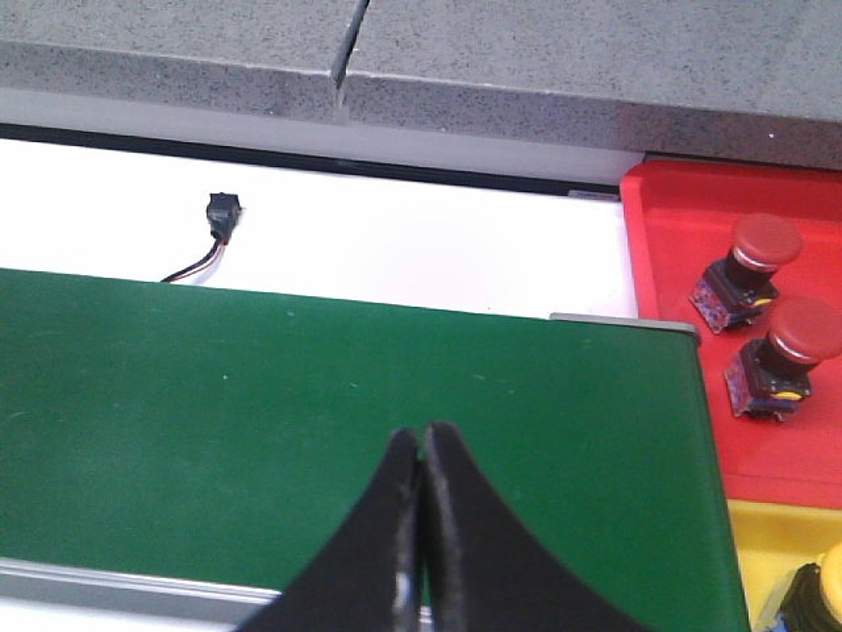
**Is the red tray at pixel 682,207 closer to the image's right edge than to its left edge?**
Yes.

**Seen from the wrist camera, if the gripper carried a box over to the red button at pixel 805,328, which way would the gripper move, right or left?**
Right.

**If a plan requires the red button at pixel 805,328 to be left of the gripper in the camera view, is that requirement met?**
No.

